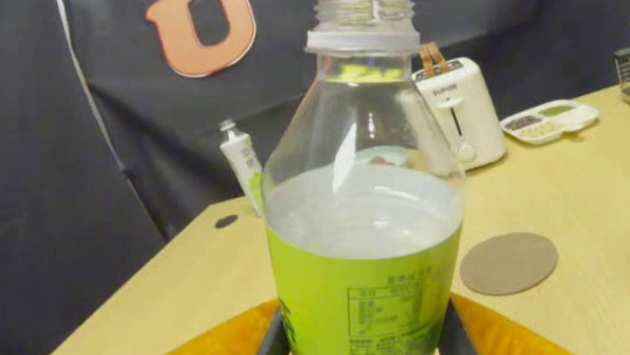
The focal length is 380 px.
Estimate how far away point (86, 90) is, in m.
0.79
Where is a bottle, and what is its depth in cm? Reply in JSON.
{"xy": [363, 176], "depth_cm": 9.7}
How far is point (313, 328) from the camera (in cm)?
10.5
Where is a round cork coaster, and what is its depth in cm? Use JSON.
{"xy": [509, 264], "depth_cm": 30.8}
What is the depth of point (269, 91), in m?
0.87
